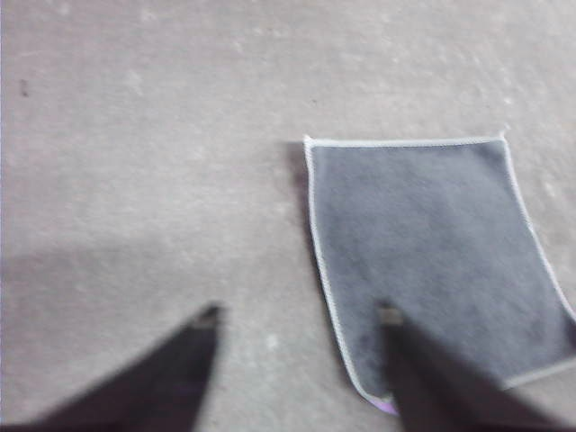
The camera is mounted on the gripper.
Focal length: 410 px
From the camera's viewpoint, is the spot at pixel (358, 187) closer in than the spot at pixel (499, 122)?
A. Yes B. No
A
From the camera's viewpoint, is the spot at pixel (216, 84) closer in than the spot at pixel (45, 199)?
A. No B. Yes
A
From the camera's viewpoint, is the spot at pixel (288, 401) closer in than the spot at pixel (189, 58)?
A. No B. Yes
B
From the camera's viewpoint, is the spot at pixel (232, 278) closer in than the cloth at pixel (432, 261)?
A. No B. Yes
B
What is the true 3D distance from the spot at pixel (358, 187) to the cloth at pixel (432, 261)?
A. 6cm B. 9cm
B
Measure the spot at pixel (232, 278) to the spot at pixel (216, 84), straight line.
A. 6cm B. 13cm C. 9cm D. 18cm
D
